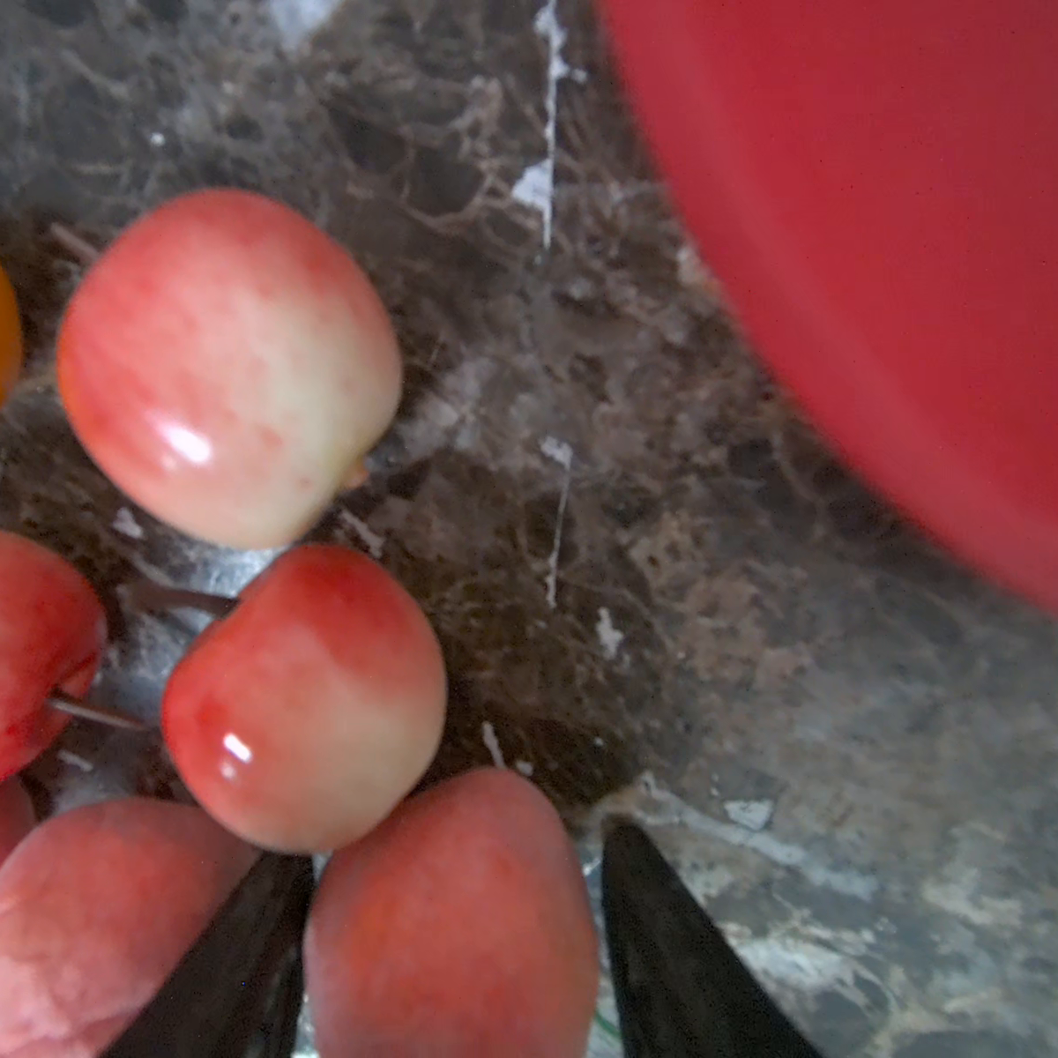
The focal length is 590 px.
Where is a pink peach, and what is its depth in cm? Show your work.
Location: (450, 916)
Edge pixels: (311, 913), (592, 913)
Apparent span = 592 − 311 = 281 px
True span ≈ 3.7 cm
Depth = focal length × true span ÷ apparent span = 590 × 3.7 ÷ 281 = 7.8 cm
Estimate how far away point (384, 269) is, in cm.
8.1
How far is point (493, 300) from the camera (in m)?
0.08
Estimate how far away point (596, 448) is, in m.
0.08
